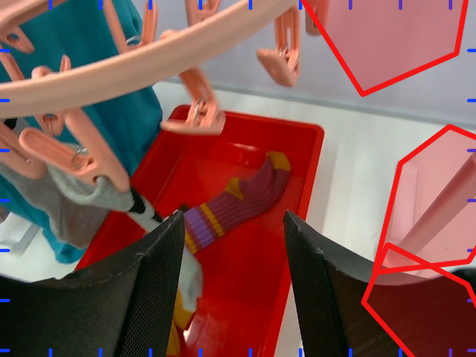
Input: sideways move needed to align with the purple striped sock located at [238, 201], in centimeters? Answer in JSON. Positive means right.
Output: {"right_cm": 0.6}
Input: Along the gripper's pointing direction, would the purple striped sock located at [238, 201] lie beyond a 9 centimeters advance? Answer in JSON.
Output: {"value": true}
